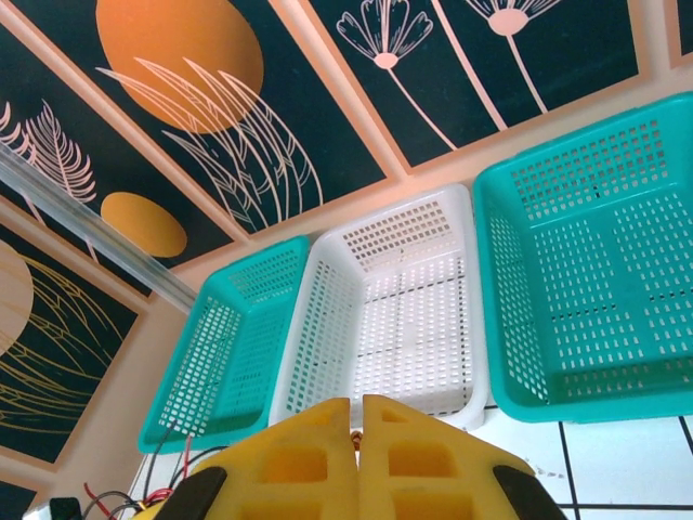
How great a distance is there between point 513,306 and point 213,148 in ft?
1.690

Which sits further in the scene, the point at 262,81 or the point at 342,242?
the point at 342,242

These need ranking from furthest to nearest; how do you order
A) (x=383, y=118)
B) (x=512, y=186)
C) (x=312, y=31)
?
(x=383, y=118) → (x=512, y=186) → (x=312, y=31)

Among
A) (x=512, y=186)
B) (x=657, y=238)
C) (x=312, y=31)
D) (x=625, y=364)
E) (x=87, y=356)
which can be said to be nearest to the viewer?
(x=625, y=364)

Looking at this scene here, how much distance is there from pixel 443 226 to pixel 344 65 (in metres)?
0.264

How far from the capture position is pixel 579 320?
0.481 m

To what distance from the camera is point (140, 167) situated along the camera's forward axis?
0.746 metres

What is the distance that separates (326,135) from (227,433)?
43.8cm

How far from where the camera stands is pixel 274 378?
0.548 meters

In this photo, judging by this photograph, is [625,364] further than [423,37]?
No

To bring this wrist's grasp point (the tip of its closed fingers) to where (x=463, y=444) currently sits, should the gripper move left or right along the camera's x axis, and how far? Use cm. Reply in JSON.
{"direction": "right", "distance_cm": 1.7}

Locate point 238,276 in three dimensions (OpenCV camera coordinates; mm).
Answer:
(-207, 24, 823)

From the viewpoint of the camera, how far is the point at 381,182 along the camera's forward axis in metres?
0.696

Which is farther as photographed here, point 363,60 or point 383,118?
point 383,118

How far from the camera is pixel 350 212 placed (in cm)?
75.5

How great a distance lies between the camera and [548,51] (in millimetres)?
512

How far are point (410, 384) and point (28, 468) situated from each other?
0.638 meters

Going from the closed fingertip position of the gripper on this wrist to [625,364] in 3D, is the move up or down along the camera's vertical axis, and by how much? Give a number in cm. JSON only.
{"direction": "down", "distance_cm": 6.6}

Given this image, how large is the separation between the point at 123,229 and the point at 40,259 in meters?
0.157

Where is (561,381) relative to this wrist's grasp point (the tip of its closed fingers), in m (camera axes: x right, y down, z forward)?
(0.226, 0.090, 0.358)

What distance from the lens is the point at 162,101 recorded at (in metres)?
0.641

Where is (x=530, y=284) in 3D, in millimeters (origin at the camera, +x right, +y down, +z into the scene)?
(231, 25, 537)

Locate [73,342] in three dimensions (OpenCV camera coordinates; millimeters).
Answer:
(-511, 146, 793)

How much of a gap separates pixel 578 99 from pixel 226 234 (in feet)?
2.083

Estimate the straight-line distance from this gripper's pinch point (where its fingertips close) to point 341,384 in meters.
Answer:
0.530

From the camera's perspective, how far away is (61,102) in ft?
2.195

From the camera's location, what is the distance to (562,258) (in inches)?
21.41
